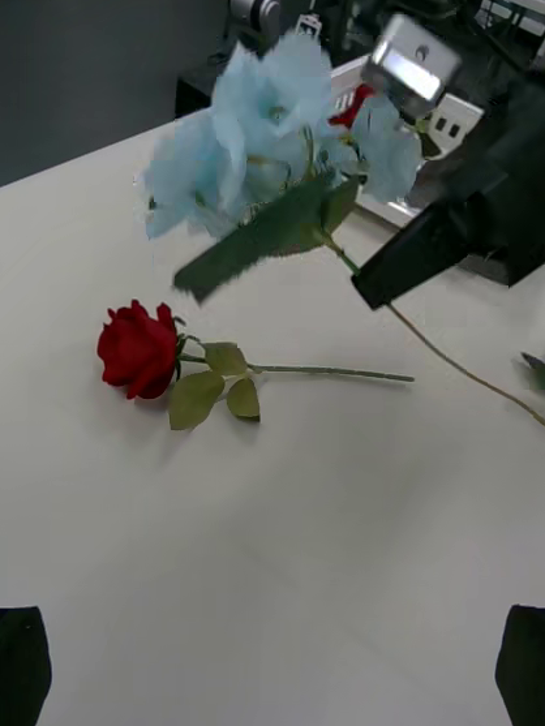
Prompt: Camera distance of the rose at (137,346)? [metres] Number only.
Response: 0.42

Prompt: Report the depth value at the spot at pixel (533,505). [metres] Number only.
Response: 0.48

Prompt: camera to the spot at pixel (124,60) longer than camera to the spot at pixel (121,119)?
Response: Yes

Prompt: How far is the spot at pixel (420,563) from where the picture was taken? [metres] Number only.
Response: 0.41

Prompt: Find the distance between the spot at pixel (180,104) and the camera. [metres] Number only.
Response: 2.30

